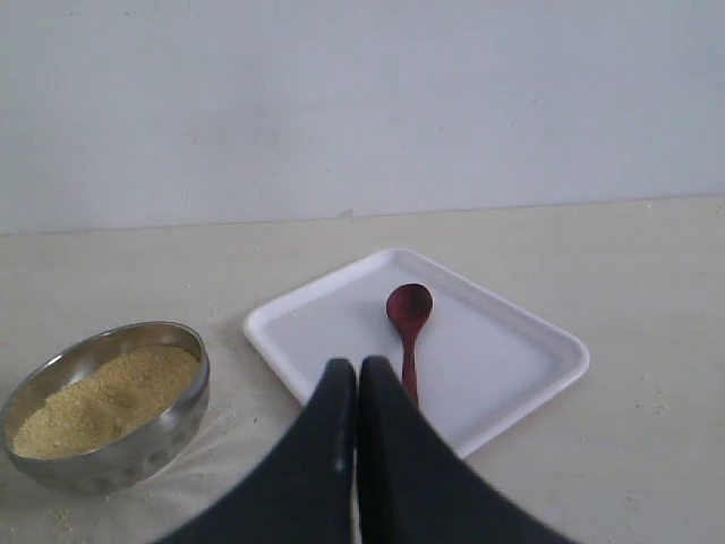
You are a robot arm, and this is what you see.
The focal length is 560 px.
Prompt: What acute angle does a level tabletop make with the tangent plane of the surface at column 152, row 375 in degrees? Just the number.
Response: 13

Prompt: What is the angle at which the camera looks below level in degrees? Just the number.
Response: 30

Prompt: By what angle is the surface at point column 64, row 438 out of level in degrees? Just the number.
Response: 23

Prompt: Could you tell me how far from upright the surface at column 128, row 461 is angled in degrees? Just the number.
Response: 12

